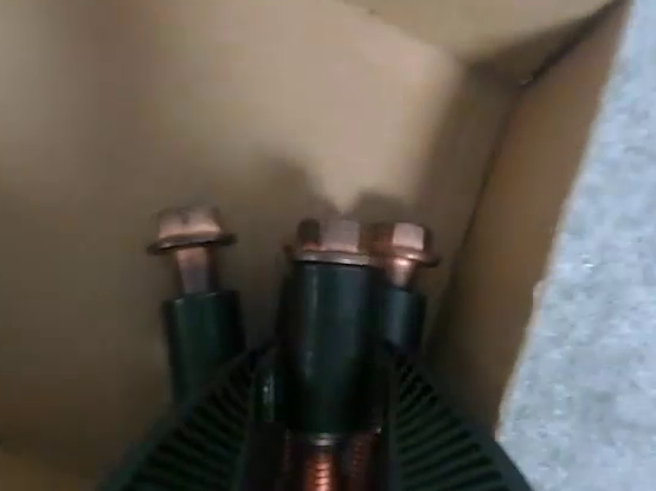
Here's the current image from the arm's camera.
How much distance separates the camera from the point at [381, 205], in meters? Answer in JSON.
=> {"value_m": 0.150}
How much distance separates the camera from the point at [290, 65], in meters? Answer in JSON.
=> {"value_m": 0.152}
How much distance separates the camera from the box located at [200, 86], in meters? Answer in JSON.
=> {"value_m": 0.149}
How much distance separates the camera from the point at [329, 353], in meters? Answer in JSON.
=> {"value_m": 0.110}
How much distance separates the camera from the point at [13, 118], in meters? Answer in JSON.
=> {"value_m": 0.142}
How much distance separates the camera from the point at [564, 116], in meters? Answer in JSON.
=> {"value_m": 0.123}
